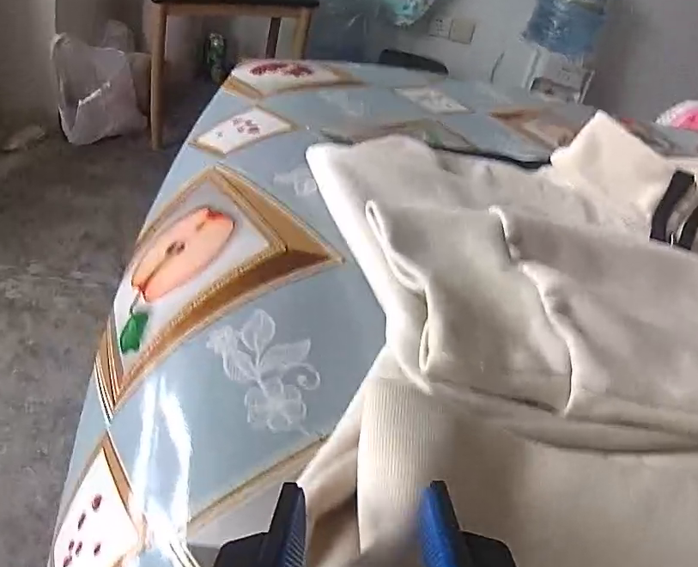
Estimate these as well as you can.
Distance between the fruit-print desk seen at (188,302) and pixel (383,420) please Around 13 cm
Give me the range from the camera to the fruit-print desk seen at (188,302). Around 24 cm
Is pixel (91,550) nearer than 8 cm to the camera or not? Nope
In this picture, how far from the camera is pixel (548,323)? Around 22 cm
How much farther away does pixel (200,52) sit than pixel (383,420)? Around 156 cm
